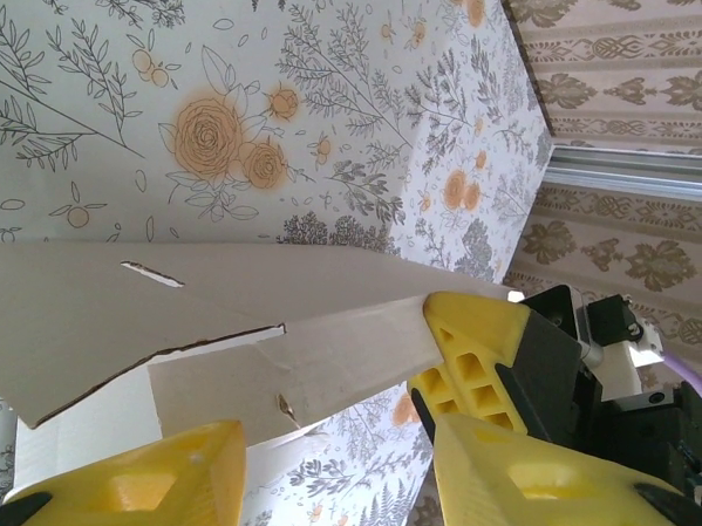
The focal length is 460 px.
Starting from the current fingertip position, how should the arm move in the gripper frame to reach the paper box at (133, 345)?
[A] right: 0.05 m, up: 0.01 m, forward: 0.02 m [B] left: 0.05 m, up: 0.01 m, forward: 0.02 m

B

